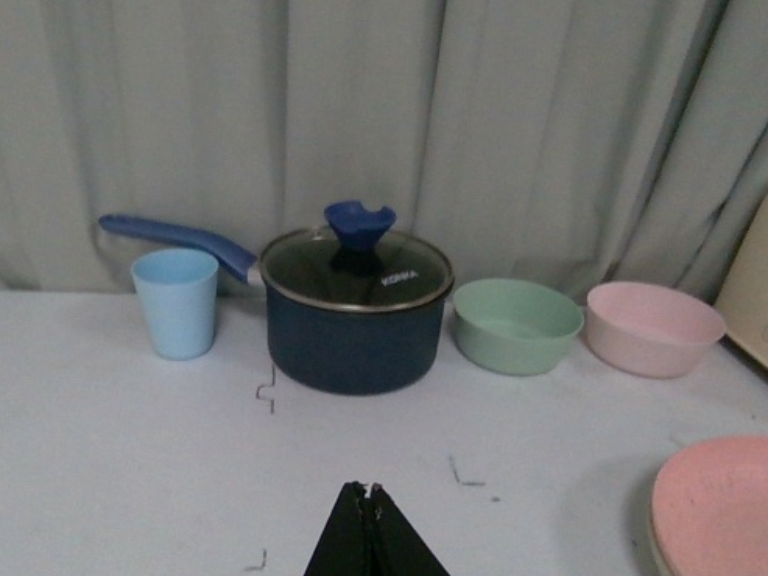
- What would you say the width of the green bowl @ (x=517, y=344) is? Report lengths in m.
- 0.114 m
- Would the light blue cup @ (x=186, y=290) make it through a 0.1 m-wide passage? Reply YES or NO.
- YES
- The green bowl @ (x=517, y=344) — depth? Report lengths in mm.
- 545 mm
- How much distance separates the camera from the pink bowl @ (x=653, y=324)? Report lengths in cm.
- 62.2 cm
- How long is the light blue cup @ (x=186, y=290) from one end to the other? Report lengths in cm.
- 10.3 cm
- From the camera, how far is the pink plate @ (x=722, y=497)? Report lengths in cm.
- 42.3 cm
